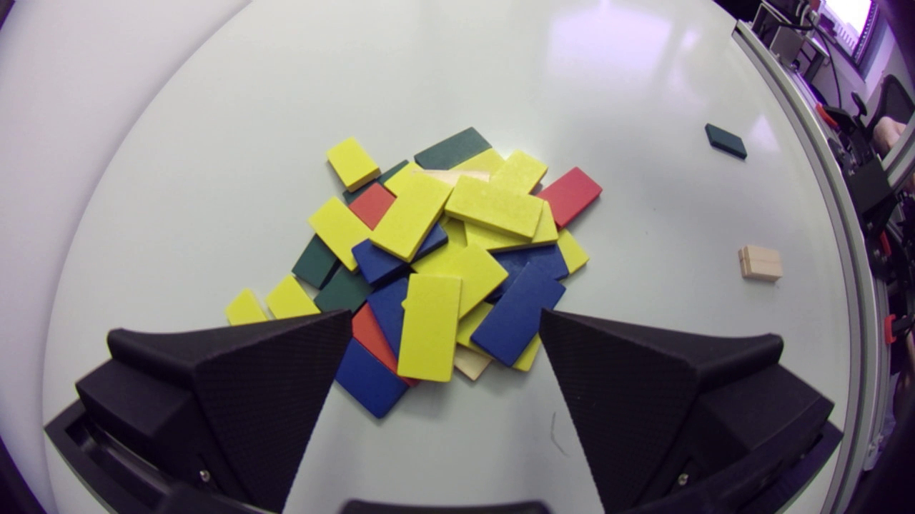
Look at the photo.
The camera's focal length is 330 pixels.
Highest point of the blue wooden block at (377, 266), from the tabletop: 1.7 cm
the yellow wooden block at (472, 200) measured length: 4.1 cm
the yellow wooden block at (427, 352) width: 2.1 cm
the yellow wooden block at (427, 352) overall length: 4.2 cm
